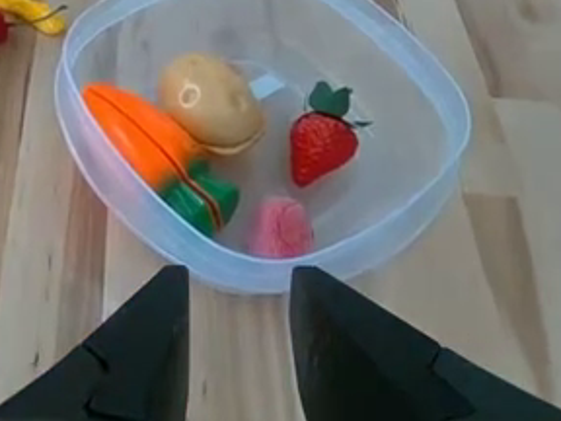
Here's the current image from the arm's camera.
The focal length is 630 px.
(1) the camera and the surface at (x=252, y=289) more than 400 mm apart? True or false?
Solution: false
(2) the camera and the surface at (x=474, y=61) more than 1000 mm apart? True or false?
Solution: false
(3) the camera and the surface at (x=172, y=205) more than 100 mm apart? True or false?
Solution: true
